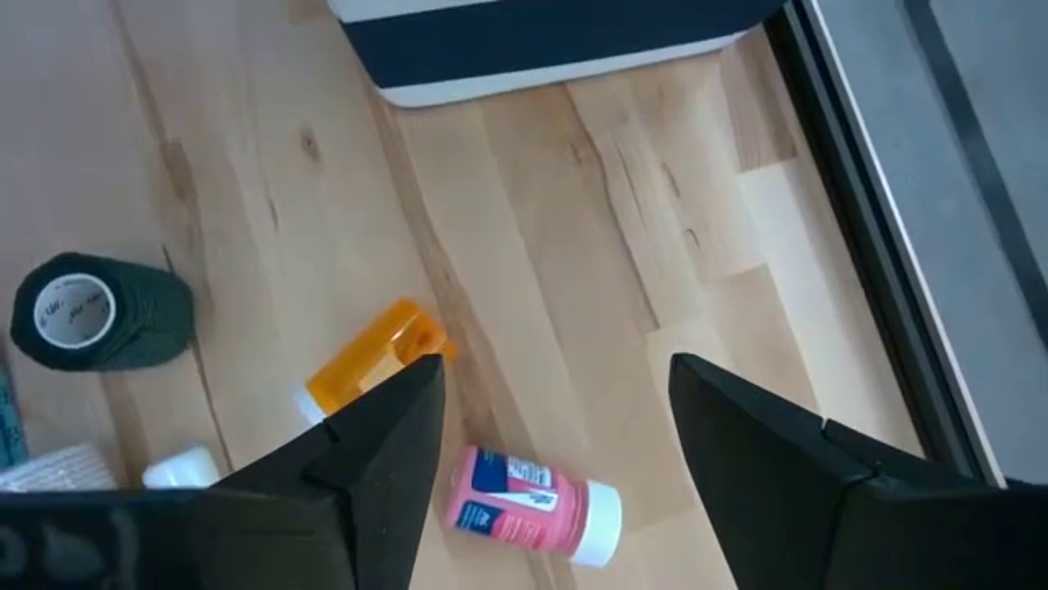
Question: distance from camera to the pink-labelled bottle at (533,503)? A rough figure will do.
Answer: about 24cm

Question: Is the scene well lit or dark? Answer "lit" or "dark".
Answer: Lit

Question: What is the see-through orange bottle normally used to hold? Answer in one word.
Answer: Medication

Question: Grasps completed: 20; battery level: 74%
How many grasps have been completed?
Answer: 20 grasps

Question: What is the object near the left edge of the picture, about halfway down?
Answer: It is a roll of dark green tape or wrap with a white core.

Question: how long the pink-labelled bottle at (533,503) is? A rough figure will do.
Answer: about 8cm

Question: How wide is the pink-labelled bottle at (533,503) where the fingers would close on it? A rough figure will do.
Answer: about 4cm

